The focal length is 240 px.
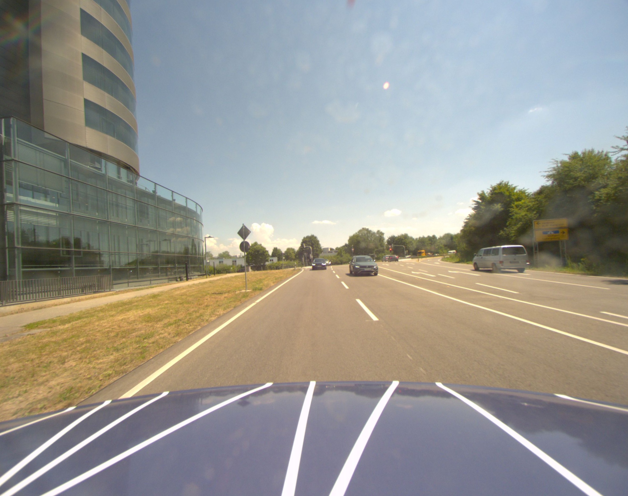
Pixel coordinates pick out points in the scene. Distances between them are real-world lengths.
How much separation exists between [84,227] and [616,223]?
3812cm

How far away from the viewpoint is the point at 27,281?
42.2 ft

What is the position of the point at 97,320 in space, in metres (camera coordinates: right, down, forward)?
(-7.57, 2.55, 8.41)

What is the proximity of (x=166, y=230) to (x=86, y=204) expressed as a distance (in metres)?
8.55

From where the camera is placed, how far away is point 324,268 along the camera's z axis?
103 feet

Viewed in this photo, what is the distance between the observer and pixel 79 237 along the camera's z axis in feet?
52.3

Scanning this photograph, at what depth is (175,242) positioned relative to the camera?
81.0 ft

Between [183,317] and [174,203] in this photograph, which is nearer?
[183,317]

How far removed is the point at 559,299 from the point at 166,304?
14.6 m

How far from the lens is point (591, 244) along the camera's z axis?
21320 millimetres

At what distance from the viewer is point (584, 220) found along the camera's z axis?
21297 millimetres

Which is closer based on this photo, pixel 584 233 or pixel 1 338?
pixel 1 338

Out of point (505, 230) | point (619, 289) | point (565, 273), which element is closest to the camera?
point (619, 289)

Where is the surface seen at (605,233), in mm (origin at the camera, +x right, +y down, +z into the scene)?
(23809, -1119, 20236)

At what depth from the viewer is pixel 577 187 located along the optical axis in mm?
21883

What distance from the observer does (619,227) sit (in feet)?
60.1

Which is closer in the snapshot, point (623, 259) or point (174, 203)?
point (623, 259)

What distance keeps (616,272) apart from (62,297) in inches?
1195

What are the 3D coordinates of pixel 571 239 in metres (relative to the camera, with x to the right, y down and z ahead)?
(24.24, -0.73, 23.26)

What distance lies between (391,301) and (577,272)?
49.1 feet

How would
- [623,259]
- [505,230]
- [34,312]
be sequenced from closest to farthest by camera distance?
[34,312], [623,259], [505,230]

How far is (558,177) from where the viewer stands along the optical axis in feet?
78.5

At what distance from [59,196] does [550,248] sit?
41.0m
